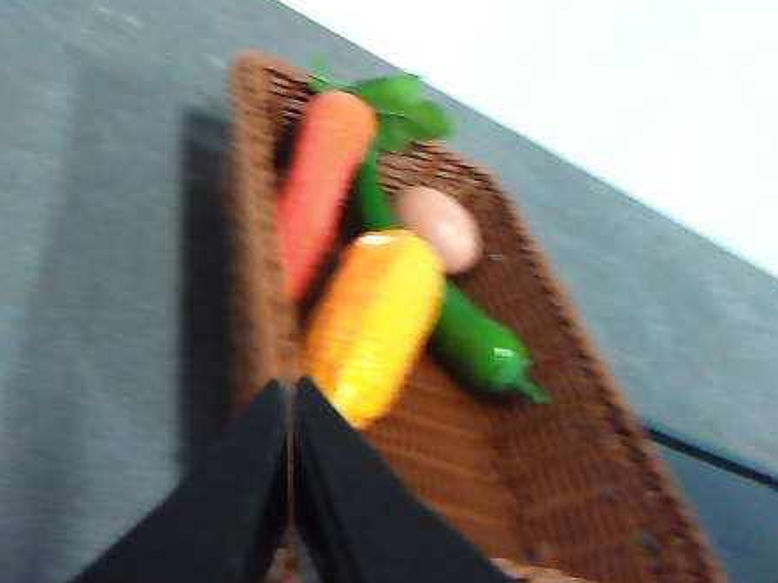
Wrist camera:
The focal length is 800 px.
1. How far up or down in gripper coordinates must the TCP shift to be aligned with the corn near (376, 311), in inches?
3 in down
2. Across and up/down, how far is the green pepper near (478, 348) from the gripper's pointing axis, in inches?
3 in right, 5 in down
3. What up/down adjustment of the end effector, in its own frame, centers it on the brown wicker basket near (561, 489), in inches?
6 in down
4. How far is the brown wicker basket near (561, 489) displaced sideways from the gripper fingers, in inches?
5 in right
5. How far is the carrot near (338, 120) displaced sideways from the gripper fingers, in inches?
1 in right
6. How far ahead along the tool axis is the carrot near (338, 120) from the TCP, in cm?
29 cm
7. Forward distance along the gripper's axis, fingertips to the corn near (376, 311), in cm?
18 cm
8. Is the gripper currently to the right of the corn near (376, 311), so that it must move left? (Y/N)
N
